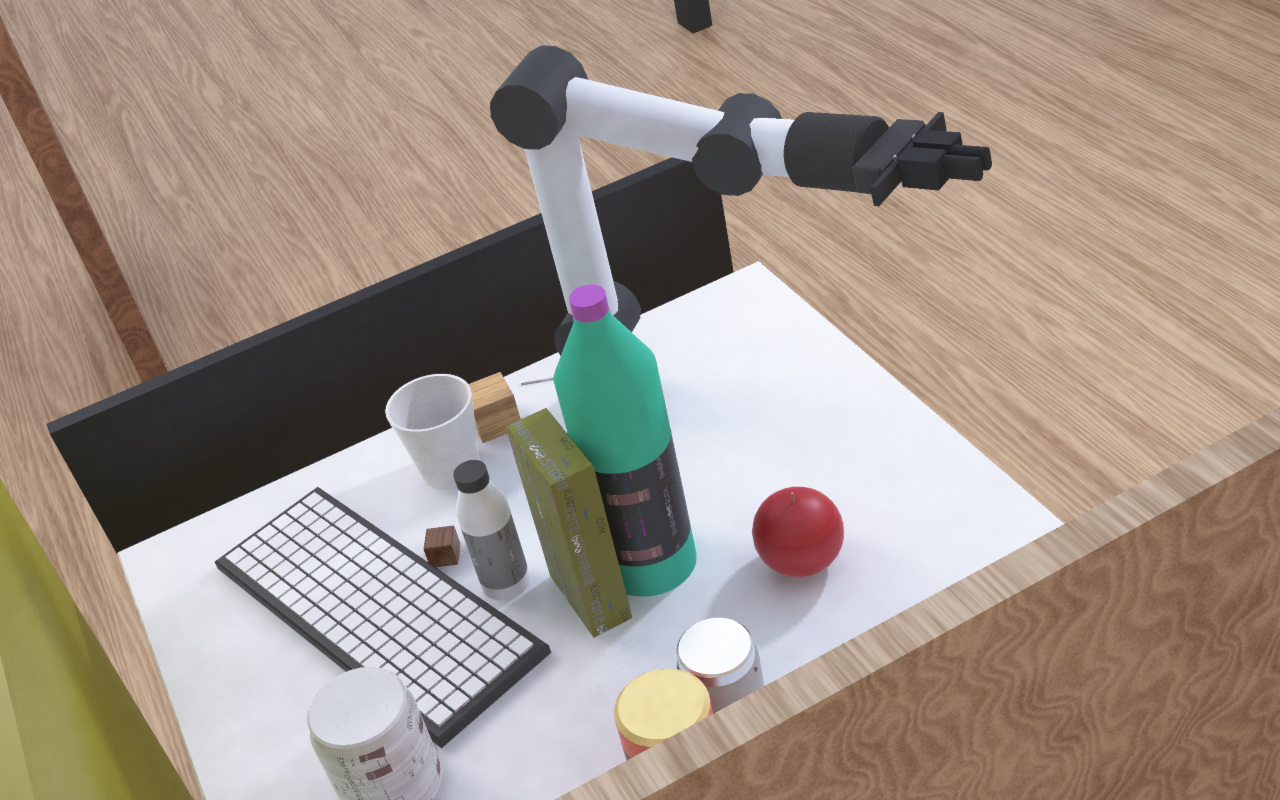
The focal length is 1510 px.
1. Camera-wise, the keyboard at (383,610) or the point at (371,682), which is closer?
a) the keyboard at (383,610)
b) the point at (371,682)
b
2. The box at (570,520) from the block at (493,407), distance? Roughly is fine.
1 ft
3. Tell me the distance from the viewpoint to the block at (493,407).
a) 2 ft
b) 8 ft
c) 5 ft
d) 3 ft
c
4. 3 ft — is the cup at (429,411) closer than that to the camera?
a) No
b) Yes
a
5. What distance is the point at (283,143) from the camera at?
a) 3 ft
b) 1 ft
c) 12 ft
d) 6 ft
c
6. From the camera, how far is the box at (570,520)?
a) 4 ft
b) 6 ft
a
